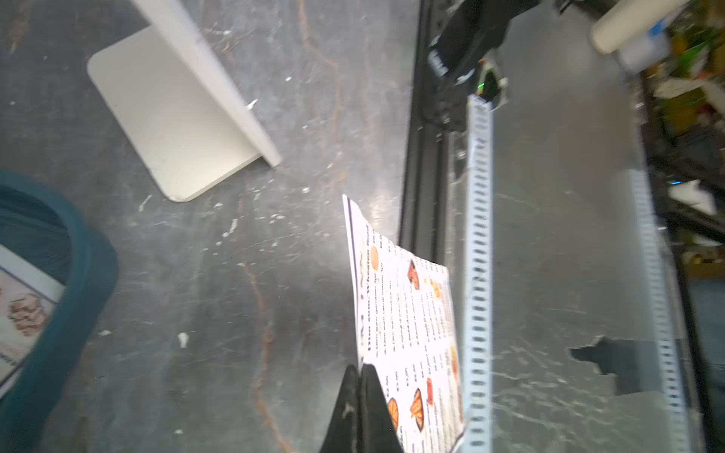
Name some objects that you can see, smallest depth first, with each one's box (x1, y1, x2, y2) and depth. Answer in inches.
- white metal bookend: [88, 0, 281, 202]; 9.5 in
- white perforated metal strip: [462, 95, 493, 453]; 11.1 in
- white cylinder: [591, 0, 688, 54]; 18.7 in
- white cylinder: [616, 32, 670, 74]; 19.9 in

